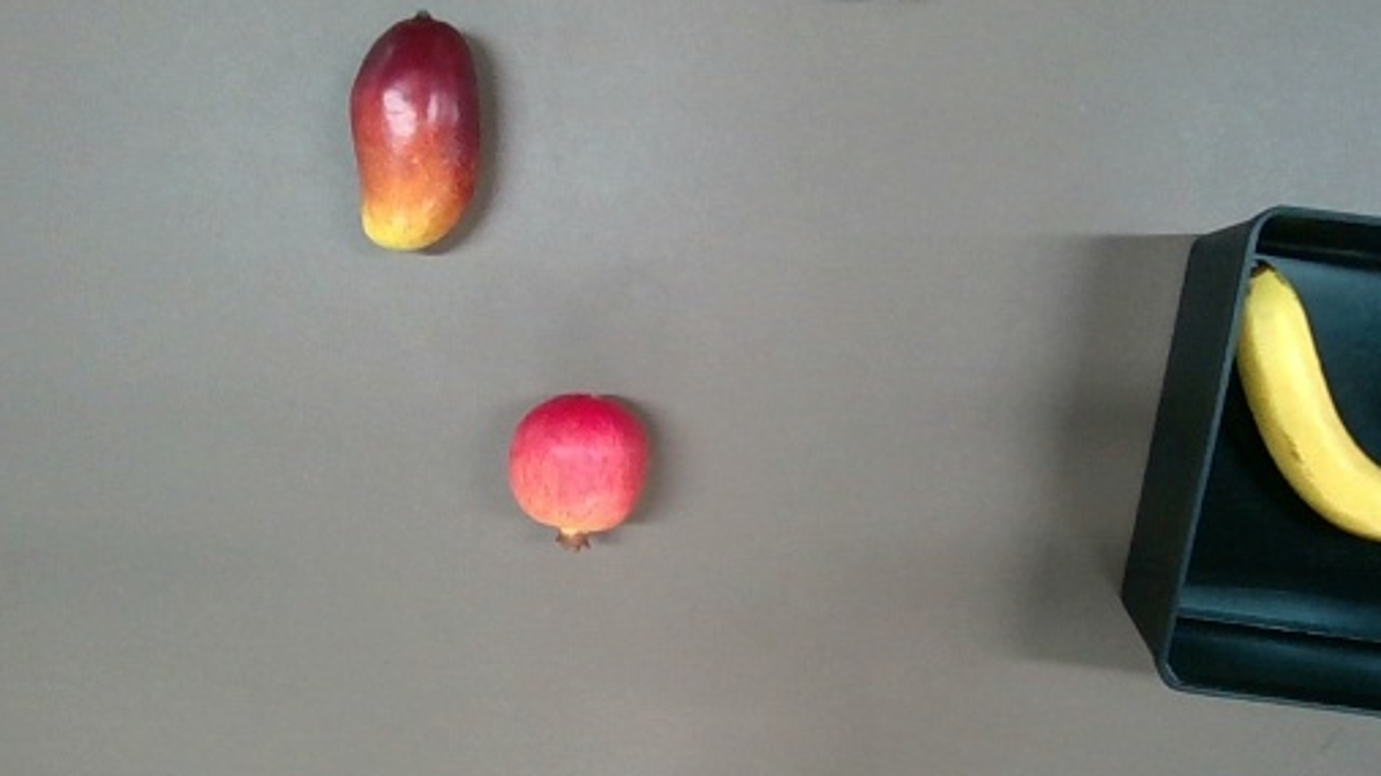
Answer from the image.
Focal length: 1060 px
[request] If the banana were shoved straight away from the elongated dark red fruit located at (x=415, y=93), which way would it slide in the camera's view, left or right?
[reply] right
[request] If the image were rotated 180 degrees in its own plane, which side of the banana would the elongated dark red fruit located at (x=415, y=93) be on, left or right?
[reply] right
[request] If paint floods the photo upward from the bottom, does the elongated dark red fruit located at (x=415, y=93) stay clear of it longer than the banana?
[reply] yes
